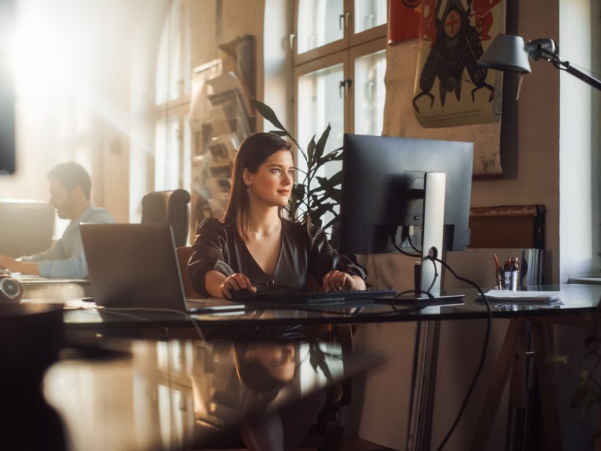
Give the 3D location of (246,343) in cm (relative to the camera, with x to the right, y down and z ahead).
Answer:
(-16, 36, 219)

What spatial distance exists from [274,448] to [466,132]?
159 cm

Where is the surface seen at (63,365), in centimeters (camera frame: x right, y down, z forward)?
(-42, 25, 129)

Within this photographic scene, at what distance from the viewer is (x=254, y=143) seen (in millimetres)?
2610

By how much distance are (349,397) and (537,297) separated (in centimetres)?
78

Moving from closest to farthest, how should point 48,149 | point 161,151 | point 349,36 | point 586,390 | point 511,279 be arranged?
1. point 586,390
2. point 511,279
3. point 349,36
4. point 161,151
5. point 48,149

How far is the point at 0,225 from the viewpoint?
4.66 m

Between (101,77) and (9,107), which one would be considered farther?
(101,77)

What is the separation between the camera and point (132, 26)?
25.0 ft

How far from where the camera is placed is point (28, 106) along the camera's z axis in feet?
30.6

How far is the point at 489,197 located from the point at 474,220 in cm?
11

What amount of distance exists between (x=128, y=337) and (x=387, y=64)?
2.16m

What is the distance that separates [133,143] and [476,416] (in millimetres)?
5455

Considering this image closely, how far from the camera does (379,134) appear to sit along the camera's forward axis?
4084 mm

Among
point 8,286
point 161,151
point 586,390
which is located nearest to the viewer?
point 586,390

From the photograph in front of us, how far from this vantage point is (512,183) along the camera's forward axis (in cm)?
286

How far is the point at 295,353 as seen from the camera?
2.02 m

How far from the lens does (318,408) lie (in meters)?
2.26

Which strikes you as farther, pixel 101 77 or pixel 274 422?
pixel 101 77

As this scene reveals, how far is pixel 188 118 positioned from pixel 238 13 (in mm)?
1578

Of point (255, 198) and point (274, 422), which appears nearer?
point (274, 422)

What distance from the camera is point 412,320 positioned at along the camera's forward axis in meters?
1.68

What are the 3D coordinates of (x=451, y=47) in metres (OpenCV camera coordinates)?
(0.64, -0.75, 3.05)
